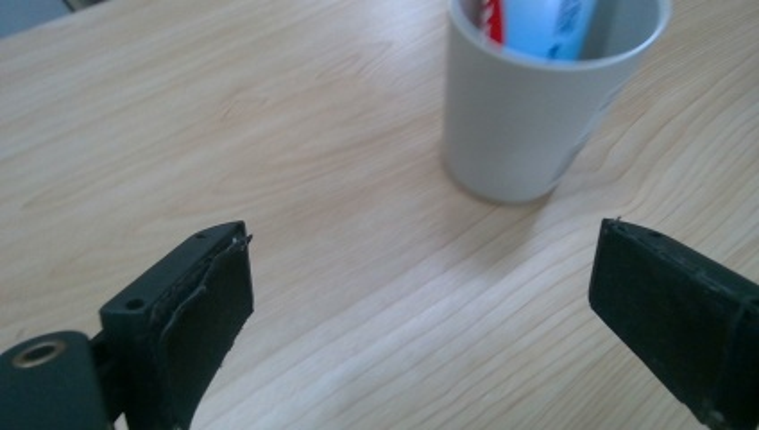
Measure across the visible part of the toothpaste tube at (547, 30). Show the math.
Physical size ≈ 4.0 cm
Endpoints: (482, 30), (588, 30)
Size in pixels = 588 − 482 = 106 px
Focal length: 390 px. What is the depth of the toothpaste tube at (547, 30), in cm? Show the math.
Distance from the camera = focal length × physical size ÷ size in pixels = 390 × 4.0 ÷ 106 = 14.7 cm
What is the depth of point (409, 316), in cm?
18.7
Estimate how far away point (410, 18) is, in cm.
29.1
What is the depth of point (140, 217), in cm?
22.4
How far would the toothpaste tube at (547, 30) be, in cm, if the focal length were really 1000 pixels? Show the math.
Distance from the camera = focal length × physical size ÷ size in pixels = 1000 × 4.0 ÷ 106 = 37.7 cm
